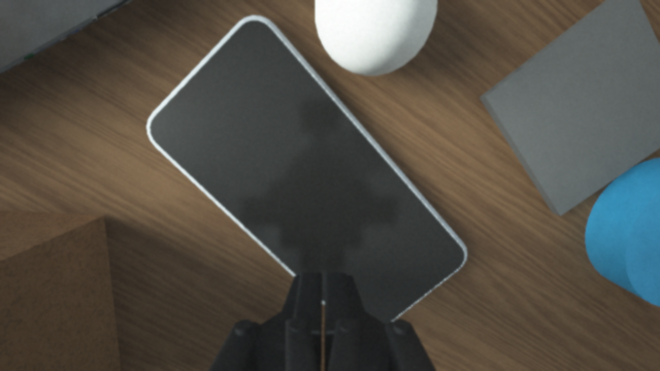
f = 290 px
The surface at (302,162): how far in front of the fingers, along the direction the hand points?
1.7 cm
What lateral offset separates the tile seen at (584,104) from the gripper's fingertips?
right 11.0 cm
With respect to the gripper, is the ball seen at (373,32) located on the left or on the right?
right
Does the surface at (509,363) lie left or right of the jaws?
right
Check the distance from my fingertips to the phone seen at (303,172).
5.0 cm
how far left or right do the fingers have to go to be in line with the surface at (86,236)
left 9.9 cm
